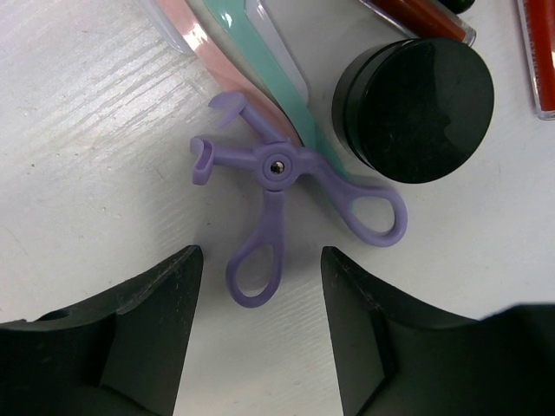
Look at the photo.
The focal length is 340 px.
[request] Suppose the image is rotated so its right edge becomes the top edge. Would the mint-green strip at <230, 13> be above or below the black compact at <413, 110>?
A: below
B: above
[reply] A: below
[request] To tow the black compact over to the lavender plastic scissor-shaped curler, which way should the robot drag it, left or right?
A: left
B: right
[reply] A: left
